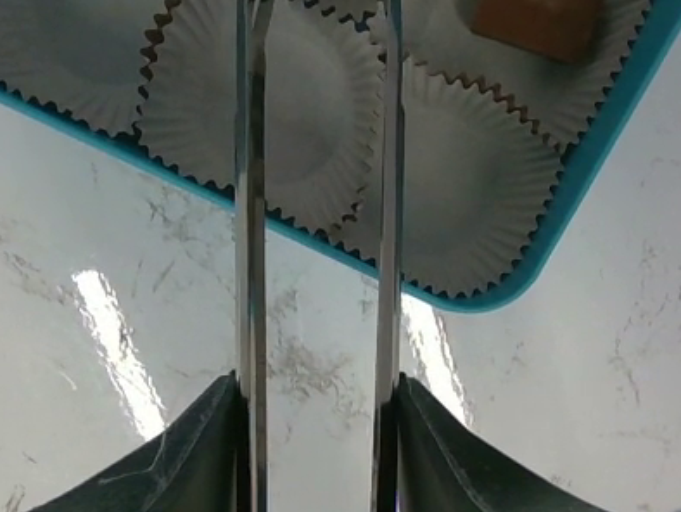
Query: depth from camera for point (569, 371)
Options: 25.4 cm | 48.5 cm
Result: 25.4 cm
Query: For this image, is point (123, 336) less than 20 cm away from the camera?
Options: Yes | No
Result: No
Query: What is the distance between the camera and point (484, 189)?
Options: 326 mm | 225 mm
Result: 225 mm
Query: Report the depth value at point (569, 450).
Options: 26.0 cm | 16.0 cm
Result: 26.0 cm
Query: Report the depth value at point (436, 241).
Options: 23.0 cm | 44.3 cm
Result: 23.0 cm
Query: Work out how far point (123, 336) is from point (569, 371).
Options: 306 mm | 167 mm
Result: 167 mm
